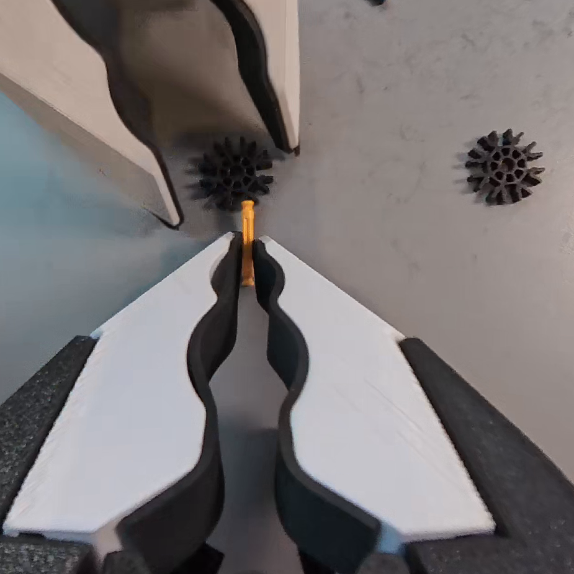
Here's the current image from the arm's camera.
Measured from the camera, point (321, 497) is 0.068 meters away.
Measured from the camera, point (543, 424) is 0.156 meters away.
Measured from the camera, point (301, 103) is 0.161 meters away.
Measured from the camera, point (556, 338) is 0.159 meters away.
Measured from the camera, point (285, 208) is 0.157 meters away.
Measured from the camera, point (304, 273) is 0.117 meters away.
